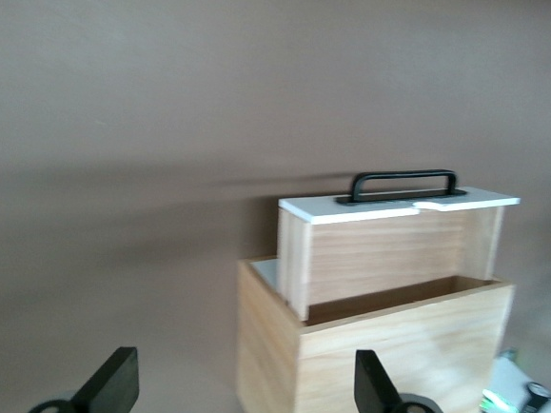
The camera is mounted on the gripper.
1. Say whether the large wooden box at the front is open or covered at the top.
Partly open
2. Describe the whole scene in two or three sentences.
A light wooden box stands in front of a plain greyish-brown wall, with a smaller wooden section with a white top and a black handle rising from it. Two black gripper fingers show at the bottom edge of the view. A few partly hidden items, including something pale and something dark, are at the lower right.
3. If you measured straight from the spot at pixel [275, 101] to the spot at pixel [139, 27] with a ruler, what would you get?
19.1 cm
4. Looking at this photo, is the spot at pixel [341, 312] farther from the camera than the spot at pixel [139, 27]? (Y/N)
Y
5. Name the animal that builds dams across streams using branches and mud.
The beaver builds dams across streams using branches and mud.
6. Distance of the point at [397, 246] from the lens?
52.7 cm
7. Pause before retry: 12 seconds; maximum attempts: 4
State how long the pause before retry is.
The pause before retry is 12 seconds.
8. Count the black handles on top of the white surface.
One
